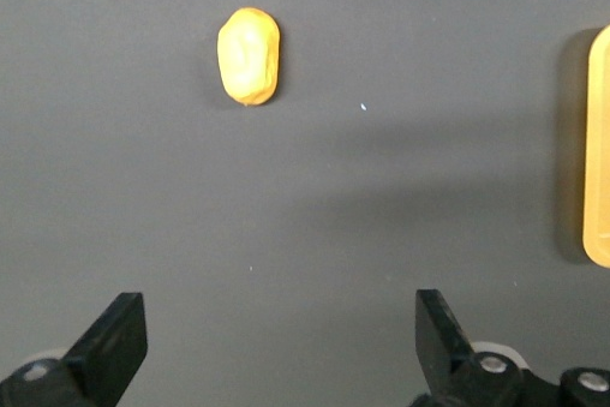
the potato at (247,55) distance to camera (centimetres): 43.7
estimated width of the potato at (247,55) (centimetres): 5.9
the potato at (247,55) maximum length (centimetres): 9.3
